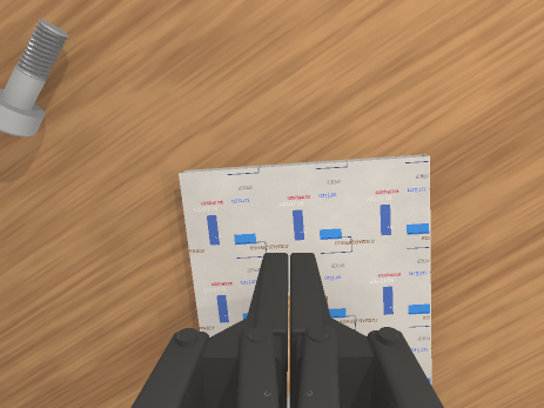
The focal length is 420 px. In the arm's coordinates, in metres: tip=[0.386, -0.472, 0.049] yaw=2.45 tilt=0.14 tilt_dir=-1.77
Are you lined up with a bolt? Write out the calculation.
Bolt: pixel (24, 85)
Spot straight below the gripper: (302, 203)
Gap right in the picture ~ -0.154 m
Gap up in the picture ~ 0.067 m
Picture right, in the arm's axes = (cos(yaw), sin(yaw)) = (cos(2.45), sin(2.45)) = (-0.770, 0.638)
Picture up, in the arm's axes = (-sin(yaw), cos(yaw)) = (-0.638, -0.770)
Move = gap right * picture right + gap up * picture up = -0.154 * (-0.770, 0.638) + 0.067 * (-0.638, -0.770) = (0.076, -0.150) m
New position = tip + move = (0.386, -0.472) + (0.076, -0.150) = (0.462, -0.622) m
Distance to move = sqrt(0.076**2 + (-0.150)**2) = 0.168 m
Lined up (within 0.02 m)? 0.168 >= 0.02, so no
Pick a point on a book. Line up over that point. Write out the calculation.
Book: pixel (327, 219)
Spot straight below the gripper: (302, 203)
Gap right in the picture ~ 0.015 m
Gap up in the picture ~ -0.010 m
Picture right, in the arm's axes = (cos(yaw), sin(yaw)) = (cos(2.45), sin(2.45)) = (-0.770, 0.638)
Picture up, in the arm's axes = (-sin(yaw), cos(yaw)) = (-0.638, -0.770)
Move = gap right * picture right + gap up * picture up = 0.015 * (-0.770, 0.638) + (-0.010) * (-0.638, -0.770) = (-0.005, 0.017) m
New position = tip + move = (0.386, -0.472) + (-0.005, 0.017) = (0.381, -0.455) m
Distance to move = sqrt((-0.005)**2 + 0.017**2) = 0.018 m
Already lined up (within 0.02 m)? 0.018 < 0.02, so yes
